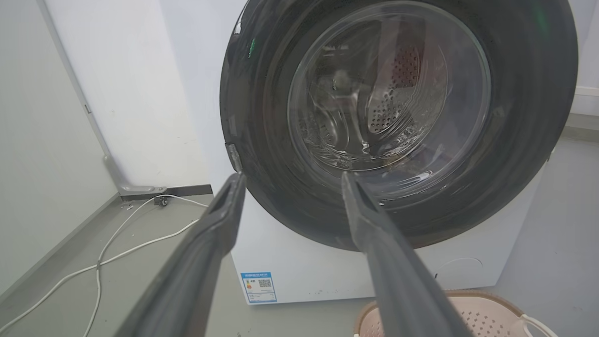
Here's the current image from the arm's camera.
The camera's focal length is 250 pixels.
Q1. depth of point column 98, row 127
A. 58.5 cm B. 104.8 cm
A1. B. 104.8 cm

Q2. I need to know which of point column 328, row 282 and point column 421, row 106 is farther from the camera.
A. point column 328, row 282 B. point column 421, row 106
A2. A. point column 328, row 282

Q3. How far would I have to move to get from point column 98, row 127 to point column 159, row 110 in a straight line?
A. 30.6 cm B. 48.6 cm
A3. A. 30.6 cm

Q4. camera distance: point column 503, row 76 less than point column 159, row 110?
A. No B. Yes
A4. B. Yes

Q5. Estimate depth: point column 229, row 67.
A. 4.8 cm B. 33.6 cm C. 9.2 cm D. 17.6 cm
A5. B. 33.6 cm

